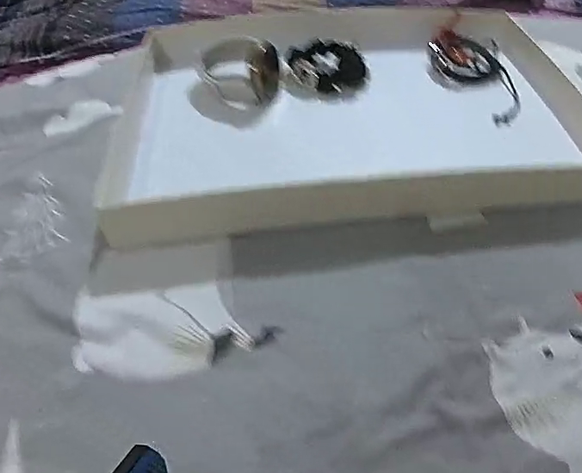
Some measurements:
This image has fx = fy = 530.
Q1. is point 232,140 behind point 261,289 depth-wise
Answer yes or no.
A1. yes

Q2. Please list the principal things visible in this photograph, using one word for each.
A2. Tray, bracelets, pouch, fabric.

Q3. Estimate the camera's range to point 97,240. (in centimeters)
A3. Seen from the camera, point 97,240 lies at a depth of 30.8 cm.

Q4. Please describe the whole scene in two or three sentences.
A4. A shallow, cream-coloured tray with a white interior rests on grey fabric decorated with white designs, including an animal figure at the right. Inside the tray are several bracelet-like items, and a white pouch with a drawstring lies in front of it. A multicoloured fabric is visible along the top of the view, and the tip of a dark object appears at the bottom edge.

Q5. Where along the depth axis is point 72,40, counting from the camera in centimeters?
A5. The z-distance from the camera to point 72,40 is 109.8 cm.

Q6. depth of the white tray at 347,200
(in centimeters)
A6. The range from the camera to the white tray at 347,200 is 28.7 cm.

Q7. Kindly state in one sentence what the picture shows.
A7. The picture shows a shallow, pale tray holding several bracelet-like items, resting on a grey patterned fabric with a small white drawstring pouch in front of it.

